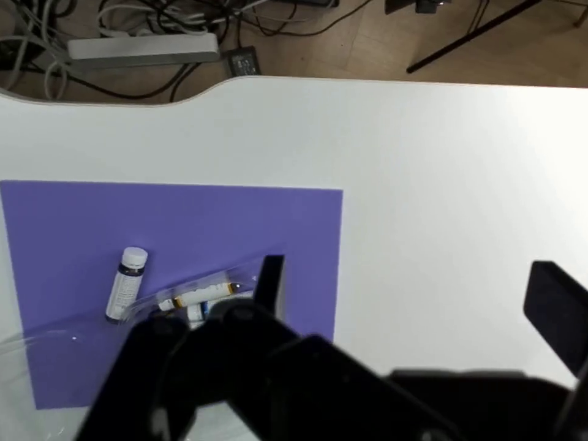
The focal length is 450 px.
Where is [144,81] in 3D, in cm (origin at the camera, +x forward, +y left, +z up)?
(115.5, 37.1, 34.8)

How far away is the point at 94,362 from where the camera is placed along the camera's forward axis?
1.649 feet

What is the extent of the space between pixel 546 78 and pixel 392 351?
1.101m

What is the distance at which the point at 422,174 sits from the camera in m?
0.473

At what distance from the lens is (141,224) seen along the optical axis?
0.460 m

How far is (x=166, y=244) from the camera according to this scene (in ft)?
1.539

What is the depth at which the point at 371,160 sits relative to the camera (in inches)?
18.18

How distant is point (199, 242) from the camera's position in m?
0.472

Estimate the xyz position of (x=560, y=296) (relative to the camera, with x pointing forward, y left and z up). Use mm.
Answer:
(133, -82, -23)

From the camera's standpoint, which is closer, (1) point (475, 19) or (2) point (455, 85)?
(2) point (455, 85)

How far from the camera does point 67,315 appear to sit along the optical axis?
483 millimetres

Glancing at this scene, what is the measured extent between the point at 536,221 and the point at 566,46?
3.309 feet

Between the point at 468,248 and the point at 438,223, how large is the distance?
52mm

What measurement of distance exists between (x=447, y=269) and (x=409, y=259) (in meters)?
0.050

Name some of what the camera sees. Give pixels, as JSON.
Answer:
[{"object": "clear container", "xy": [250, 270]}]

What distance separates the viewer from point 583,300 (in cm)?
12.2

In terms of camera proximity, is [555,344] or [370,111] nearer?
[555,344]

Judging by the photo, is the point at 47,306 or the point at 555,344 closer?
the point at 555,344
